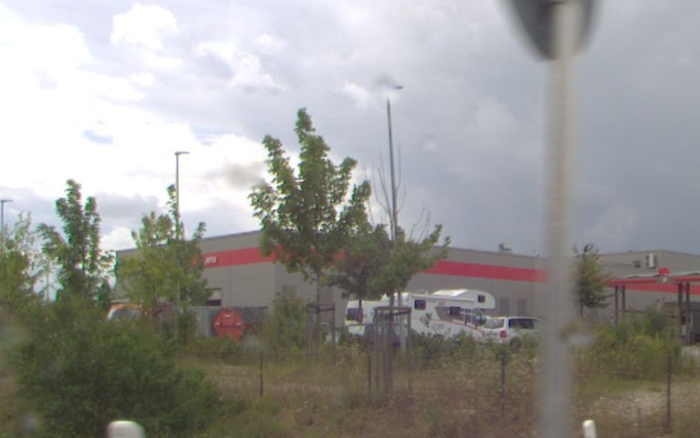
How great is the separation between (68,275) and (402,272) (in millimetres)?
20329

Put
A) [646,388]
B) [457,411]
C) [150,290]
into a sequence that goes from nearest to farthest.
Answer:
[457,411] → [646,388] → [150,290]

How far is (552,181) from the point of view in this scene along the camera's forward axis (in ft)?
7.54

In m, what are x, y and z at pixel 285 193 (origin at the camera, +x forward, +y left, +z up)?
(23.21, 1.56, 0.60)

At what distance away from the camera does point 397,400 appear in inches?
658

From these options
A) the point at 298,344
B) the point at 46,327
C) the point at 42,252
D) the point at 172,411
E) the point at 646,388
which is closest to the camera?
the point at 646,388

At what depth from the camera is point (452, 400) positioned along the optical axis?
16913mm

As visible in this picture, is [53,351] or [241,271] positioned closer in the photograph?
[53,351]

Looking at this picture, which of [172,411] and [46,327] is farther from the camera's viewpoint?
[46,327]

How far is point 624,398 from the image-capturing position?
15908 mm

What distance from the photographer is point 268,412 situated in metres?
18.6

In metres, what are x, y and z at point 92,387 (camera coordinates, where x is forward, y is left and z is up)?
(18.36, 5.12, -3.27)

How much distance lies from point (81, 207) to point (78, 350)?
1716 centimetres

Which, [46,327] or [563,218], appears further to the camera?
[46,327]

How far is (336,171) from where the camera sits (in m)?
23.8

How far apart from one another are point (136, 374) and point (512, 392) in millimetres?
8019

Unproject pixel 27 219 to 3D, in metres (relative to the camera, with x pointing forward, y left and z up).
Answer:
(31.06, 10.42, -0.14)

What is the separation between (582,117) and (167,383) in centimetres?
1630

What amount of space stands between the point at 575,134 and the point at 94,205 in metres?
34.9

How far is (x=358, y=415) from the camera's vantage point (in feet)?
55.8

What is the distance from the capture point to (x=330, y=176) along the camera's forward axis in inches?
939

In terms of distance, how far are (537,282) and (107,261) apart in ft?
151

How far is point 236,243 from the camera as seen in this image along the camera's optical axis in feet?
208
